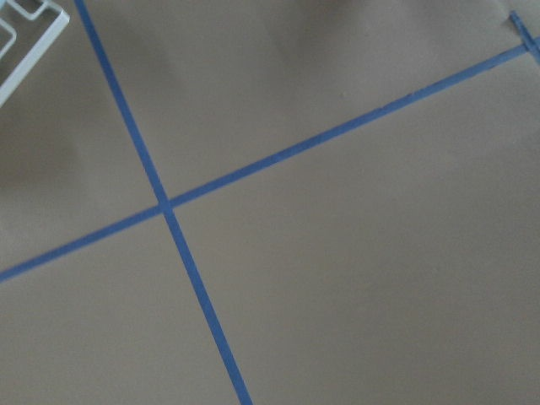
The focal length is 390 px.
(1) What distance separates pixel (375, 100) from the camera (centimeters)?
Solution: 37.3 cm
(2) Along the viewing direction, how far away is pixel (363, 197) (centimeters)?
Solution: 36.1 cm
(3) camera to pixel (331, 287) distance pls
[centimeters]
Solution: 35.2 cm
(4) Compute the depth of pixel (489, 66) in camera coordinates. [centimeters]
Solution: 37.9 cm
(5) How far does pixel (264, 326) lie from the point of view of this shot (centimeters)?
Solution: 34.8 cm
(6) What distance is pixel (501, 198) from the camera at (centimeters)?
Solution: 36.1 cm
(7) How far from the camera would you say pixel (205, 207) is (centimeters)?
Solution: 36.0 cm
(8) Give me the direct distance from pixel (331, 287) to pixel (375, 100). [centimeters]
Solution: 18.0 cm
